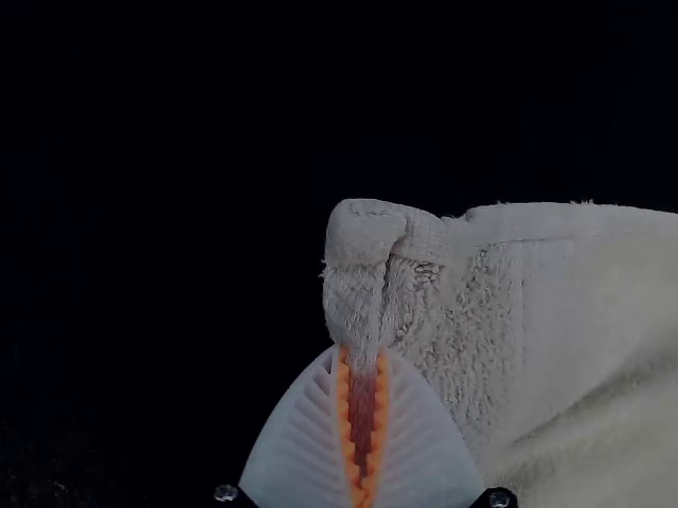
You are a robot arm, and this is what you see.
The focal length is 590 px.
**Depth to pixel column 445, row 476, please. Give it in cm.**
about 9.4 cm

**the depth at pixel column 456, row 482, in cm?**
about 9.3 cm

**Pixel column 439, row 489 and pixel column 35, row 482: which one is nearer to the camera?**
pixel column 439, row 489

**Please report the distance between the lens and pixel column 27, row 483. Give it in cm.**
about 15.4 cm

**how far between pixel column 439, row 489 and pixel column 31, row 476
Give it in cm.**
about 14.8 cm

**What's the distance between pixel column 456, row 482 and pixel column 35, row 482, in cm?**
about 14.9 cm

